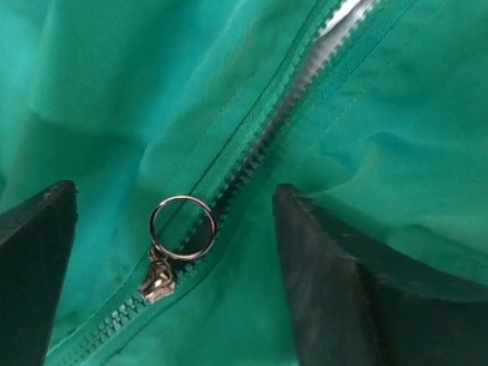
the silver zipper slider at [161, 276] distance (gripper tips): 1.1 inches
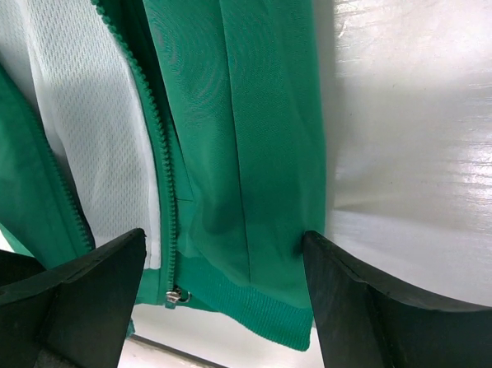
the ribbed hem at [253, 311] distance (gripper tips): 2.7 inches
